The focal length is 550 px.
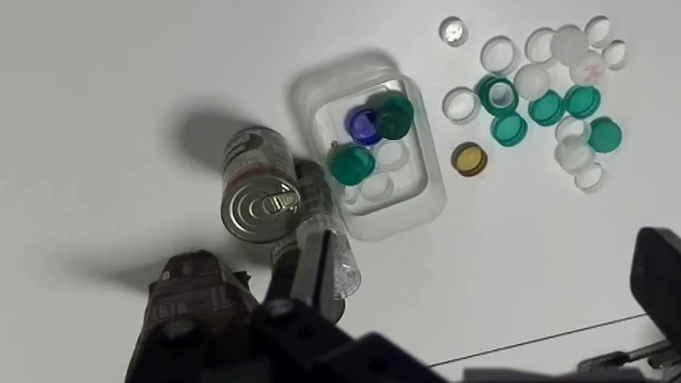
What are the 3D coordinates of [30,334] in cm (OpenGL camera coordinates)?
(-35.6, -16.5, -66.5)

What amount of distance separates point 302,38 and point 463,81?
18.1 cm

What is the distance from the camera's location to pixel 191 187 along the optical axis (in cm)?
60.4

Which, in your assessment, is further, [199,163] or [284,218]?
[199,163]

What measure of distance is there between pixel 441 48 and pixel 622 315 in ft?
1.807

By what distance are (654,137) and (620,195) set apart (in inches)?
3.44

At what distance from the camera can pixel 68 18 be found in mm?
501

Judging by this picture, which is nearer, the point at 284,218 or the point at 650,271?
the point at 650,271

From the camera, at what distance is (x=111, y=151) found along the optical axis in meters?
0.570

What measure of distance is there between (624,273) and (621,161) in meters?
0.201

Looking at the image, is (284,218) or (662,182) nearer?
(284,218)

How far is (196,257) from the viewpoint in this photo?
0.642m

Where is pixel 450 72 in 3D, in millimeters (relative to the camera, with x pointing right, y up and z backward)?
(119, 129, -585)

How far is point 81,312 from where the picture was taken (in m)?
0.662

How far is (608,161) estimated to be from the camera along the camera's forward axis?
68.1cm

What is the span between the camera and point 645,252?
0.149m

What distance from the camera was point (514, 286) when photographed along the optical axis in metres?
0.766
